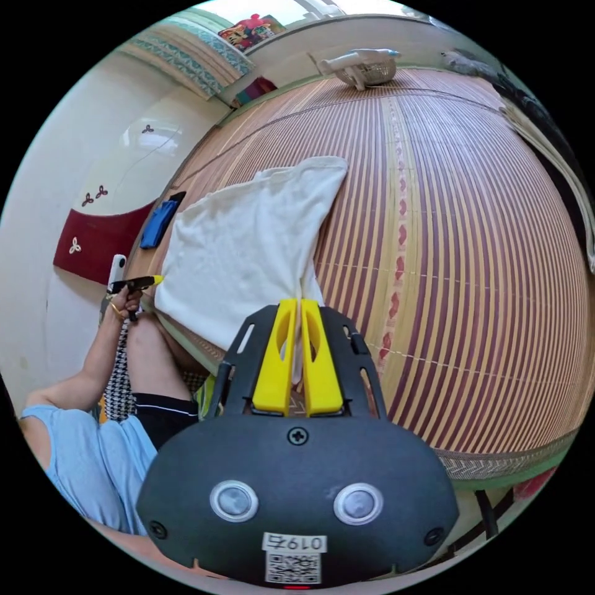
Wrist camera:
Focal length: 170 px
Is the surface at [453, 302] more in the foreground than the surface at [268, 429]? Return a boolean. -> false
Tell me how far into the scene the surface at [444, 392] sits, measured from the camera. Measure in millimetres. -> ~97 mm
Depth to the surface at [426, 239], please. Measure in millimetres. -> ~126 mm
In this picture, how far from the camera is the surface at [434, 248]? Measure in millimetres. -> ~121 mm
